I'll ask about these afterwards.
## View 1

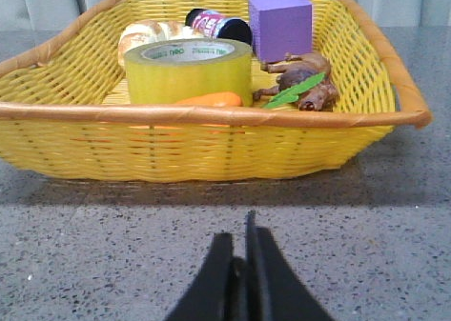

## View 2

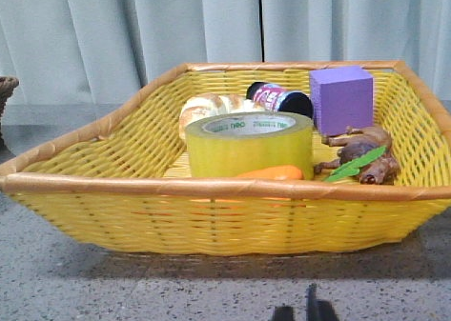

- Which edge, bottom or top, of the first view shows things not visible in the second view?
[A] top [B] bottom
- [B] bottom
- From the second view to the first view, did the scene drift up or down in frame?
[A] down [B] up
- [B] up
